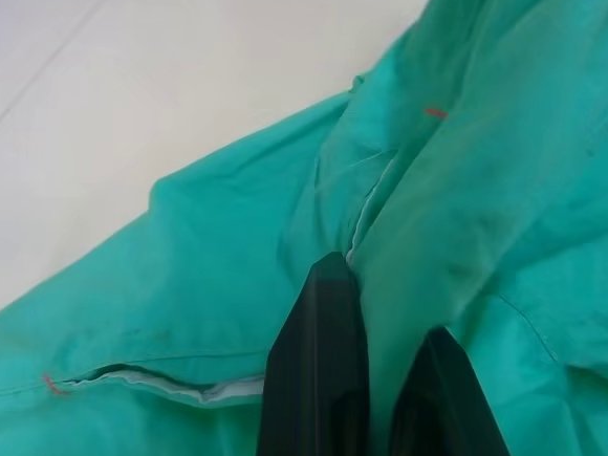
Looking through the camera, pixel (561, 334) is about 4 inches away.
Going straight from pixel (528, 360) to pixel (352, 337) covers 3 inches.
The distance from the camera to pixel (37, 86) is 10 inches.
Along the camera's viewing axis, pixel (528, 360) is 4 inches out.
